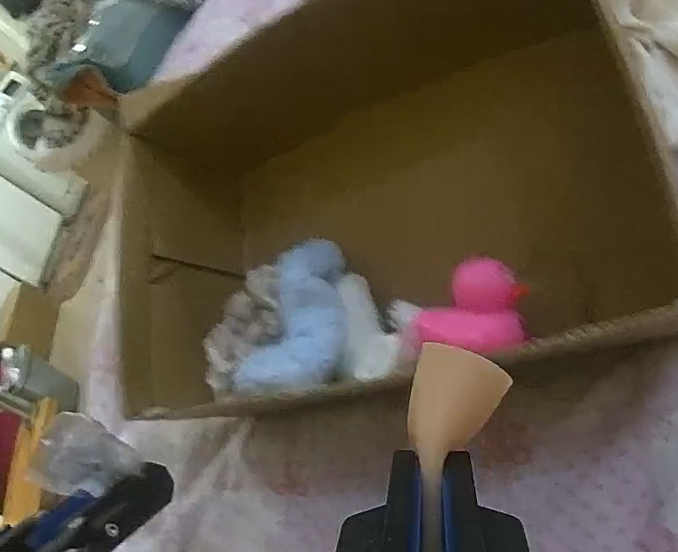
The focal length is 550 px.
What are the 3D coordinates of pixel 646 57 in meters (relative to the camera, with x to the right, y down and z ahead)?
(0.170, -0.132, 0.260)

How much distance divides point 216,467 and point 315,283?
149 mm

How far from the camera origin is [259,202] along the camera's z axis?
0.39 meters

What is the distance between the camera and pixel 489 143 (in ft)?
0.94

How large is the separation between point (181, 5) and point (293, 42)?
1.914ft

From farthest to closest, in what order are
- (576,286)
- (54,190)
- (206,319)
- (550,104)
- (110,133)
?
1. (54,190)
2. (110,133)
3. (206,319)
4. (550,104)
5. (576,286)

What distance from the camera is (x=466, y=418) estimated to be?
0.393 ft

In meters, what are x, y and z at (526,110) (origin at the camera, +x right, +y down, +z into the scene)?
(0.098, -0.092, 0.274)

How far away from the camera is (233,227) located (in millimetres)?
392

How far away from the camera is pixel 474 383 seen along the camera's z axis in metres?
0.12

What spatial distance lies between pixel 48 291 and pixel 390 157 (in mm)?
2632

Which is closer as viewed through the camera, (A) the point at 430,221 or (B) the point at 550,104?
(B) the point at 550,104

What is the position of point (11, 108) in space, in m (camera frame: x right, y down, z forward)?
(-1.891, -0.977, 2.602)

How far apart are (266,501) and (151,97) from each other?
282mm

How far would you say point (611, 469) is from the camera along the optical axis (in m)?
0.19

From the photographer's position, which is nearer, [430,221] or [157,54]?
[430,221]

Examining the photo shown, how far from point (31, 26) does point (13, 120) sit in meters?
1.90

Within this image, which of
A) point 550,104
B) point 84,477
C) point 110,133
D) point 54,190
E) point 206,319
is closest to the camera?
point 84,477

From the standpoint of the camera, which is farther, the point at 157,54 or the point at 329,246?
the point at 157,54

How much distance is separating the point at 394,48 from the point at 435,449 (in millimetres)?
236

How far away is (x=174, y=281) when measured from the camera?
33.9cm

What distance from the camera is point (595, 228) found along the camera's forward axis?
0.24 metres

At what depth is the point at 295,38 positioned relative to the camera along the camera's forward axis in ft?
0.89
